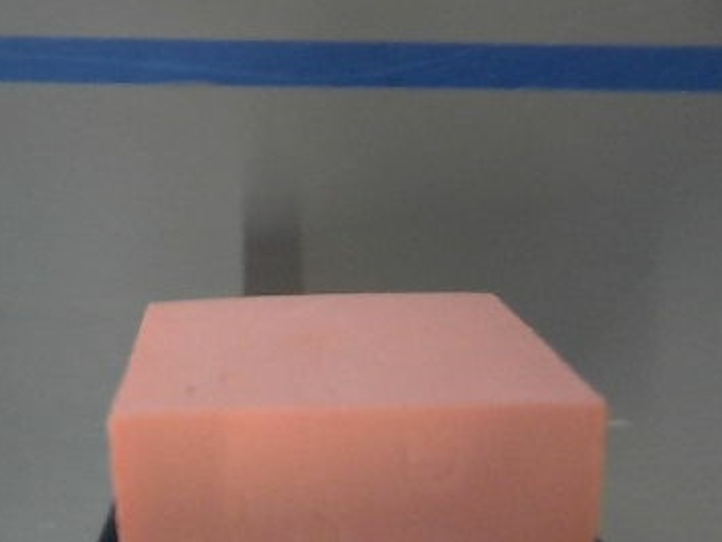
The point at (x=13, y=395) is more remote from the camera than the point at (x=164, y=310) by 5 cm.
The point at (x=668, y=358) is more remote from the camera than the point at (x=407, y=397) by 10 cm.
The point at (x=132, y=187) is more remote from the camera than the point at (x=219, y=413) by 8 cm.
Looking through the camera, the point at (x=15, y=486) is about 21 cm away.
